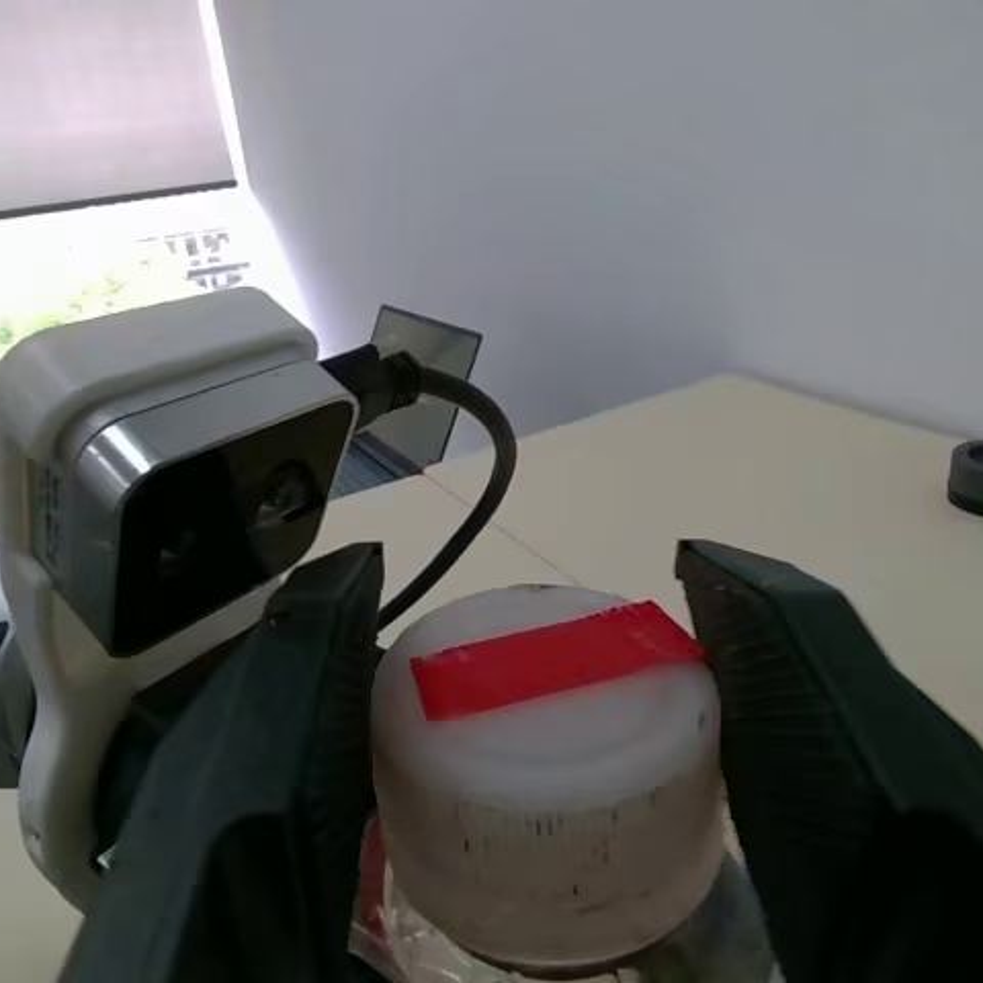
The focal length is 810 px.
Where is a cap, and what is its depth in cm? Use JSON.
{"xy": [545, 768], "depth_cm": 7.7}
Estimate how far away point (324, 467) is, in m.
0.12
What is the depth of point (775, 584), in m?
0.08
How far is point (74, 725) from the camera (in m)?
0.13
